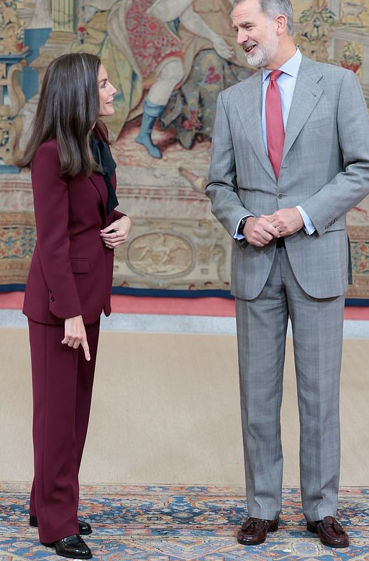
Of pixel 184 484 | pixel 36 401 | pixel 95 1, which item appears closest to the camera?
pixel 36 401

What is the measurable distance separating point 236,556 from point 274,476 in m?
0.46

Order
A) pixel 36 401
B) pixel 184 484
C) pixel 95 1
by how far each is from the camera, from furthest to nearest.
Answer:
pixel 95 1
pixel 184 484
pixel 36 401

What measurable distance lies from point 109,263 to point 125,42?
27.8 feet

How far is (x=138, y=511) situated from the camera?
7728mm

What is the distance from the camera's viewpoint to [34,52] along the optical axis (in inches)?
587

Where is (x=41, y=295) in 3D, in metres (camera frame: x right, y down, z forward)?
(-0.54, 0.06, 6.42)

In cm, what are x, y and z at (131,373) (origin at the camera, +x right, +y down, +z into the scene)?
(-39, 69, 1258)

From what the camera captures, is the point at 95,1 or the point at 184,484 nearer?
the point at 184,484

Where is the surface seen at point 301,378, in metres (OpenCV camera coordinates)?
(0.49, 0.41, 7.05)

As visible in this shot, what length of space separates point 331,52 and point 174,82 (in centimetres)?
143

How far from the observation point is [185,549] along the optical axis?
22.7 ft

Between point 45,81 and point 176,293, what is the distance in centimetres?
923

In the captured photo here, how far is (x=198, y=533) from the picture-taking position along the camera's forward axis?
23.7 feet

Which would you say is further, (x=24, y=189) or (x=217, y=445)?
(x=24, y=189)

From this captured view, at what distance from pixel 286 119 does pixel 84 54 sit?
37.7 inches

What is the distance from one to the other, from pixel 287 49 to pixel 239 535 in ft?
6.66

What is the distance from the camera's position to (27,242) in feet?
49.9

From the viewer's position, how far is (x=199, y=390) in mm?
11816

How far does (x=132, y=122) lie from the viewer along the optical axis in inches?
599

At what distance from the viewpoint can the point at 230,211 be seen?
274 inches

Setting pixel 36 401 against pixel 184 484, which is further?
pixel 184 484

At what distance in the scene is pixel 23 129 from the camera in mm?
15123
